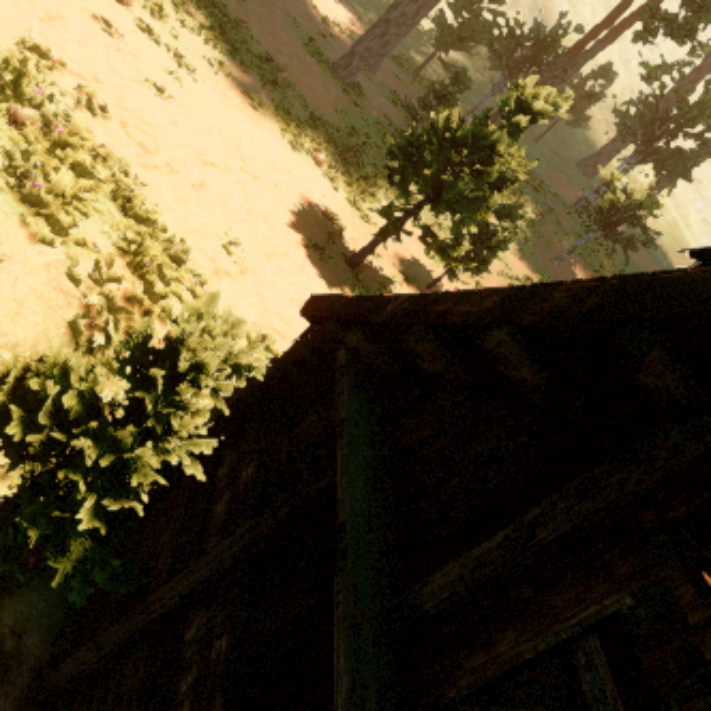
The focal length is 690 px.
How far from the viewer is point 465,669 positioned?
395cm

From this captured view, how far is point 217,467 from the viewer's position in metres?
6.94

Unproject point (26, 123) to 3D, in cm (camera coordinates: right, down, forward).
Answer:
(-454, -322, 892)

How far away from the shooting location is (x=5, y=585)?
22.2ft

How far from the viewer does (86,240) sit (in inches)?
328

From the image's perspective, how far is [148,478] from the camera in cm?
509

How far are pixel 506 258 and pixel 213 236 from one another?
17998 millimetres

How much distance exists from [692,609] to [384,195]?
69.7 feet

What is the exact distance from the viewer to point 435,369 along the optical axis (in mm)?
5235

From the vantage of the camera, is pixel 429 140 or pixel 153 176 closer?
pixel 153 176

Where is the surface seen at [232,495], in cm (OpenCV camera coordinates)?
(-109, 115, 628)

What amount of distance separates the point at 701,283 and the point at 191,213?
920cm

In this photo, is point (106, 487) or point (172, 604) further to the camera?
point (172, 604)

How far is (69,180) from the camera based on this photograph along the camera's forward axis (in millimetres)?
8092

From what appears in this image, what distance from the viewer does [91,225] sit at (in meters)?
8.66

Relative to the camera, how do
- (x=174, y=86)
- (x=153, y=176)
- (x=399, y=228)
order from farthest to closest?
1. (x=399, y=228)
2. (x=174, y=86)
3. (x=153, y=176)

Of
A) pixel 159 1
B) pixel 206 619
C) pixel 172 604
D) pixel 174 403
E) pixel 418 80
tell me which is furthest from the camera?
pixel 418 80

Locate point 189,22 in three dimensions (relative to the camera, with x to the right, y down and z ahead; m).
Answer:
(-4.65, -9.30, 17.64)

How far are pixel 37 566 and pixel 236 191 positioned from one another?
322 inches

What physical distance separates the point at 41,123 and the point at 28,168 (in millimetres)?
1479

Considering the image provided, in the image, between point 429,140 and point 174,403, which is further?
point 429,140

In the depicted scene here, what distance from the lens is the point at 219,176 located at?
1282 centimetres

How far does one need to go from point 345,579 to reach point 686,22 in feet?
92.8
